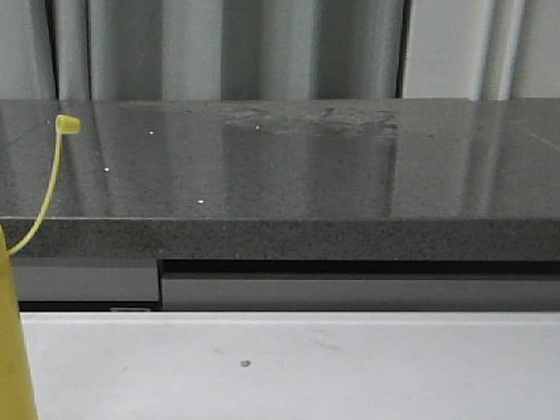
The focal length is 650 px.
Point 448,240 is 0.08 m above the table.
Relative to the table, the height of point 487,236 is 0.08 m.
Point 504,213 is 0.09 m above the table.
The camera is 0.29 m above the table.
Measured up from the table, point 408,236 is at 0.08 m.
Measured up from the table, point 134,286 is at 0.02 m.
